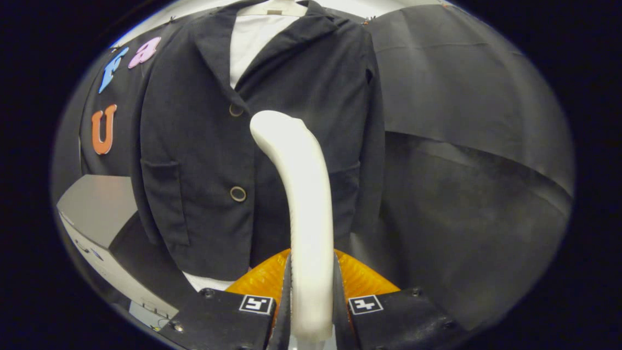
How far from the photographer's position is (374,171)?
0.30 metres

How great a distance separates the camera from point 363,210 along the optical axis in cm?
31.7

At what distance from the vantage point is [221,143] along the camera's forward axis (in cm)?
19.7

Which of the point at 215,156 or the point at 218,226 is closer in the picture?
the point at 215,156

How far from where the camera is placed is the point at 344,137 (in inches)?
9.68

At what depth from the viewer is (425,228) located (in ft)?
1.32

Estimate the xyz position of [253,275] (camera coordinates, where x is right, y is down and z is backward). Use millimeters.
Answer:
(-37, 73, -90)

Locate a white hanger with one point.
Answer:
[281,3]

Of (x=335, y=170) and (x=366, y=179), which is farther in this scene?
(x=366, y=179)

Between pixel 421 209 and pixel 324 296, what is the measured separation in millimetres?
453

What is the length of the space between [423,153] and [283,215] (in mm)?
407

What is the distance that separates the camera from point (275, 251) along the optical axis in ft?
0.82

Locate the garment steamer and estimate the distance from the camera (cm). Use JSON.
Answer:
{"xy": [302, 200], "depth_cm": 11.6}

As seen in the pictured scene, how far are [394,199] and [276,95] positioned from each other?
493 mm

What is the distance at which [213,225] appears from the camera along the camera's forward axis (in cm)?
21.9

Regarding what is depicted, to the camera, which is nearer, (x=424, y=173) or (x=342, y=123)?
(x=342, y=123)

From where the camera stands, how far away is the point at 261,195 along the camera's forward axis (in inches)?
8.93

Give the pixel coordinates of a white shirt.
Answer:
[250, 35]

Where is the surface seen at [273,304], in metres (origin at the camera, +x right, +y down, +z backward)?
(-0.018, 0.069, -0.059)

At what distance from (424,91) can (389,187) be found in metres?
0.38

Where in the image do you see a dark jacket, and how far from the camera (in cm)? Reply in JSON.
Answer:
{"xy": [196, 162], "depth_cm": 19.2}
